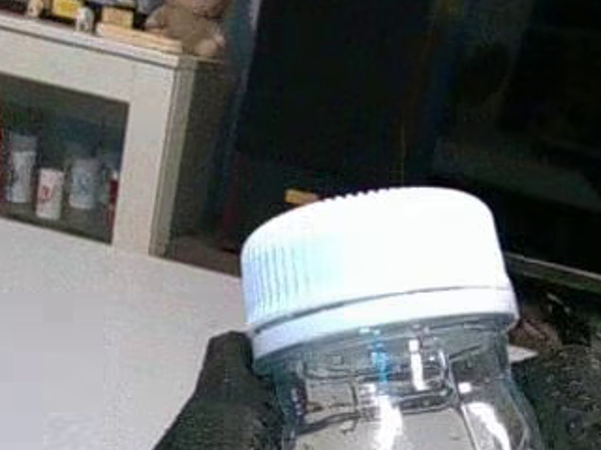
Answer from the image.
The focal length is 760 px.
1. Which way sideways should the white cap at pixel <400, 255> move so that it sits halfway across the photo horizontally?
left
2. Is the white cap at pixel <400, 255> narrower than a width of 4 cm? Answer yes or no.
yes
